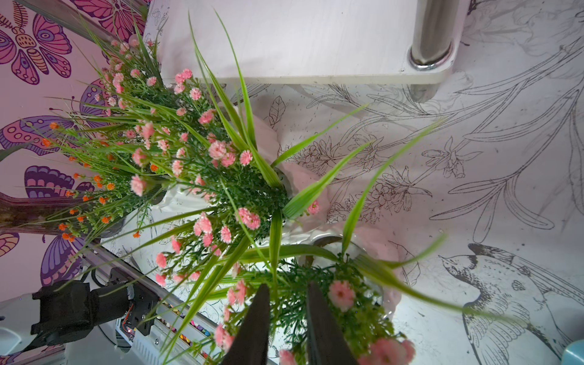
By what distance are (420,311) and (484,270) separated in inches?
2.59

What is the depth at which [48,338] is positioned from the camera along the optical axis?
0.316 metres

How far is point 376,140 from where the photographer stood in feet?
0.795

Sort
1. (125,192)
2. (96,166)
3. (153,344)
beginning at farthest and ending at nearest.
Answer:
(153,344)
(125,192)
(96,166)

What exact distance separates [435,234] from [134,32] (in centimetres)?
96.3

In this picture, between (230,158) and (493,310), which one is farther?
(493,310)

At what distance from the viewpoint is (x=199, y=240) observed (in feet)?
0.490

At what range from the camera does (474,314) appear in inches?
7.07

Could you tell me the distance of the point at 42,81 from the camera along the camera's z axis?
525 mm

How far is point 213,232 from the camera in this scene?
14.5 centimetres

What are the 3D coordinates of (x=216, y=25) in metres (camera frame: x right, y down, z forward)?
(-0.113, -0.231, 0.331)

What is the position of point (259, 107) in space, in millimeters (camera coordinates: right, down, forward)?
(-45, -112, 344)

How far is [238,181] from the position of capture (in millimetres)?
142

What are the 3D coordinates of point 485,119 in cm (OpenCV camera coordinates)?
(19.0, -5.3, 19.5)

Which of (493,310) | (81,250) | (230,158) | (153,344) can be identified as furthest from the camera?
(81,250)

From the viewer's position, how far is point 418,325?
0.650 ft

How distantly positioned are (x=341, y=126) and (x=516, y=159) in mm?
164

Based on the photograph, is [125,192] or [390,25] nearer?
[390,25]

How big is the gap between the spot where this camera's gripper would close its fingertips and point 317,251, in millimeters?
56

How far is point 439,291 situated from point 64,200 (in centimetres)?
68.2

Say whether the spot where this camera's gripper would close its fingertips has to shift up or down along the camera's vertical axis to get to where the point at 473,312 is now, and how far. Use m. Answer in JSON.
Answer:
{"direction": "down", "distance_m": 0.058}

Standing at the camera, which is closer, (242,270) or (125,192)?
(242,270)

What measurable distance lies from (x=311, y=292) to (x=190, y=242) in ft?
0.326

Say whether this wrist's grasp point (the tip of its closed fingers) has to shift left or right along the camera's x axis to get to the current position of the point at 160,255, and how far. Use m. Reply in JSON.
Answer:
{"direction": "left", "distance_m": 0.088}

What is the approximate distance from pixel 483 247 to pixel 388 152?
0.116 metres

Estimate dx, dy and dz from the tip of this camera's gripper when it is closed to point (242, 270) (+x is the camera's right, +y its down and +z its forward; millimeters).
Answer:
(-31, 10, 49)

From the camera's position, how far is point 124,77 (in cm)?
25.9
